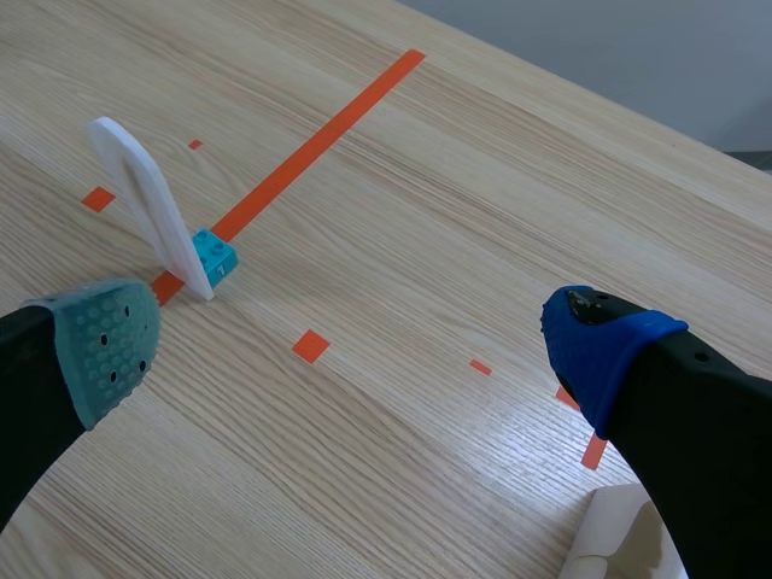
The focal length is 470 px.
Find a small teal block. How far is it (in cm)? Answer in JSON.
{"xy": [216, 255], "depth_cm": 33.7}
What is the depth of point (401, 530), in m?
0.28
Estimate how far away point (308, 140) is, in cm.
42.1
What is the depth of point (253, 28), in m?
0.49
